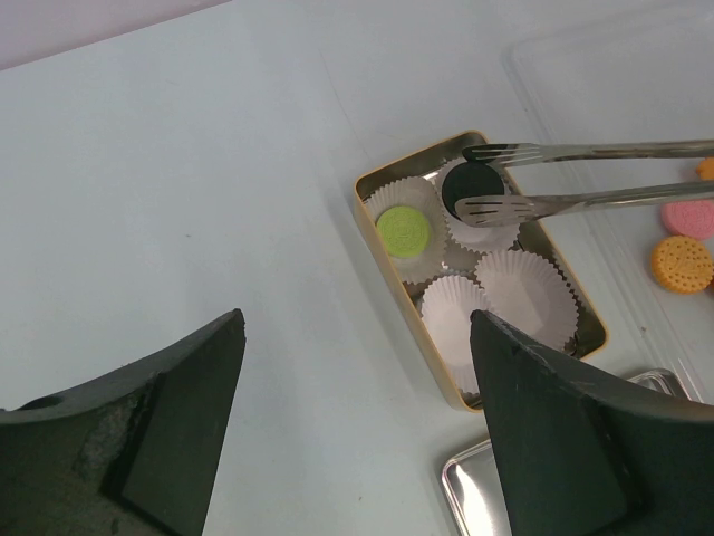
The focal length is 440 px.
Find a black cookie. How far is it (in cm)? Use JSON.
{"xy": [471, 188], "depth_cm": 33.1}
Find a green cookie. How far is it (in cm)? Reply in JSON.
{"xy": [403, 230], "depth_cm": 35.9}
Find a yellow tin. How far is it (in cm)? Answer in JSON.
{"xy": [374, 229], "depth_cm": 32.9}
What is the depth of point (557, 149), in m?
0.296
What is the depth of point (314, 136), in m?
0.402
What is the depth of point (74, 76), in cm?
42.5
